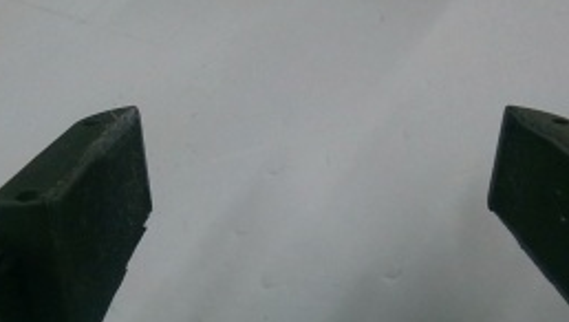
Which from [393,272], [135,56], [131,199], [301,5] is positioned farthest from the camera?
[135,56]

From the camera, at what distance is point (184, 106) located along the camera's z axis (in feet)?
0.661

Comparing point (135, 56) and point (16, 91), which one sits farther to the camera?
point (16, 91)

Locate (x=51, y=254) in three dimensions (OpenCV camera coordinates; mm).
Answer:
(-34, 14, 71)

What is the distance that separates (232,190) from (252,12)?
100 mm

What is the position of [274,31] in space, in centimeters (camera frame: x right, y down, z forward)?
(-0.4, -5.6, 21.0)

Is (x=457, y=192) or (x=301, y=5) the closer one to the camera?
(x=457, y=192)

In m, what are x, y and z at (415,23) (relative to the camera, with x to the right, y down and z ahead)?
(0.050, -0.053, 0.183)

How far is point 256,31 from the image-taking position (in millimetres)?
215

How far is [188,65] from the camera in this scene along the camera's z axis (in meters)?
0.218

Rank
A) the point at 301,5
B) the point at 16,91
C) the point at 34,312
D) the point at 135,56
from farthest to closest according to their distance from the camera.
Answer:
the point at 16,91 → the point at 135,56 → the point at 301,5 → the point at 34,312

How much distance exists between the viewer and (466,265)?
4.86 inches

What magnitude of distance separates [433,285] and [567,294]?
0.043 m

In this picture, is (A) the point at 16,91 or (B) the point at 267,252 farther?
(A) the point at 16,91

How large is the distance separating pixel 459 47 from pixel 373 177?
6.0 cm

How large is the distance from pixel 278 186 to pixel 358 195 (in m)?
0.028

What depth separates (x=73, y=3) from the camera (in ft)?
0.974

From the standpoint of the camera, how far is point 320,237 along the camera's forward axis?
14.4 centimetres

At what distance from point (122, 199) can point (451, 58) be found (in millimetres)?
123

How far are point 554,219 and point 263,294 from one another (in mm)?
82

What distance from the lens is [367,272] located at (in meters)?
0.132

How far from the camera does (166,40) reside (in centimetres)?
23.7

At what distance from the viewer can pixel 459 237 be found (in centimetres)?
12.9
